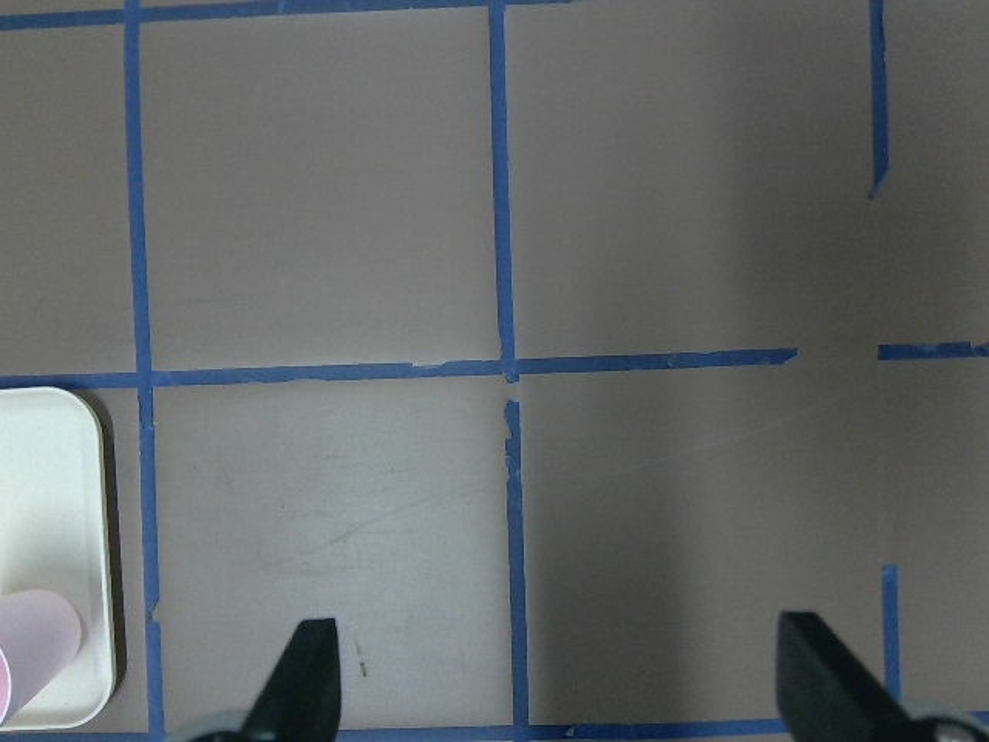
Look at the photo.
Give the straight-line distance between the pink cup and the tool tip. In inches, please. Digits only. 16.2
